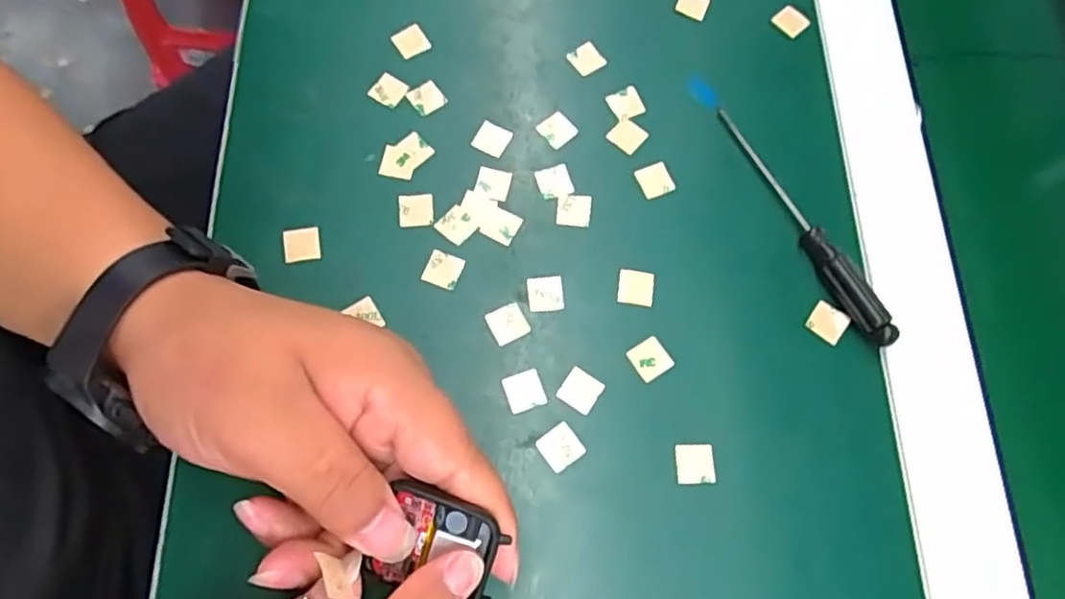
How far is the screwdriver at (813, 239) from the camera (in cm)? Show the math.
Edge pixels: (722, 109), (882, 346)
Physical size across the view ≈ 13.1 cm
Apparent size = √((882 - 722)² + (346 - 109)²) = 286 px
Focal length ≈ 680 px
Depth = focal length × physical size / apparent size = 680 × 13.1 / 286 = 31.1 cm
